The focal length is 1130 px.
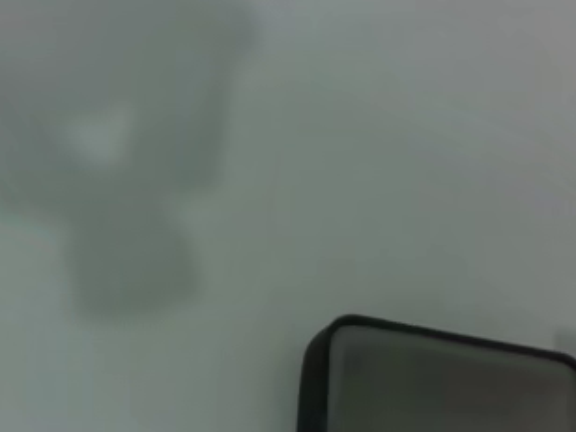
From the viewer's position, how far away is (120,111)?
251 millimetres

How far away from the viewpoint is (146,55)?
0.260 metres

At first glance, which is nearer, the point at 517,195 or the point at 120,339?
the point at 120,339

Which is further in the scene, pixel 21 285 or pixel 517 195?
pixel 517 195

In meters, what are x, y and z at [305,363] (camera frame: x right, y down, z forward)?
(0.004, 0.032, 0.243)

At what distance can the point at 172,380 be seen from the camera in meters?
0.231

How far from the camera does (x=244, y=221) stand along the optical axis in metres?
0.253

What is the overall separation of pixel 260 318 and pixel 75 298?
0.135ft

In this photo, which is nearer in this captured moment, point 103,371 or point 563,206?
point 103,371

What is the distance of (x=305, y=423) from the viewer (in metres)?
0.236

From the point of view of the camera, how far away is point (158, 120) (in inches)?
10.01

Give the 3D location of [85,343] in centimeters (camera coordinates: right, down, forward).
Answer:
(-4.1, 2.6, 22.7)

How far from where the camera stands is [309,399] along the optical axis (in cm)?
23.8

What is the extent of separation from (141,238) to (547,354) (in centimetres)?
9.6

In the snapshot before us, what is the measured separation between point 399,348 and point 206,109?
2.74 inches

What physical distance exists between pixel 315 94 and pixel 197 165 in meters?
0.037

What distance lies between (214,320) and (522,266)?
8.1cm

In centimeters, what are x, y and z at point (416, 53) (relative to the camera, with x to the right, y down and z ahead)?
(3.1, -4.0, 29.0)

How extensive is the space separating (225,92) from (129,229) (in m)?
0.043

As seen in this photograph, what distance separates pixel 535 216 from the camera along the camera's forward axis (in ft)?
0.935

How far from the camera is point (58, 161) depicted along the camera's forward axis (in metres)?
0.241
